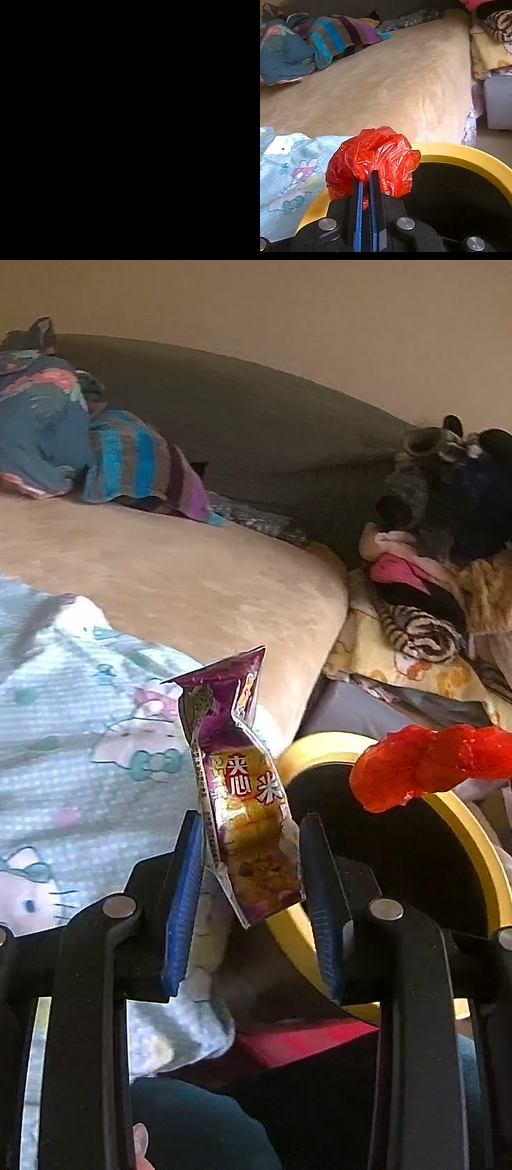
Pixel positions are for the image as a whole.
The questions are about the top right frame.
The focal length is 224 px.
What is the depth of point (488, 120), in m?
0.81
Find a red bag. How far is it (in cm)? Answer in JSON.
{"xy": [373, 164], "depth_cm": 12.2}
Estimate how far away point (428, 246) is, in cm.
6.5
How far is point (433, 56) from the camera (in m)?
0.65
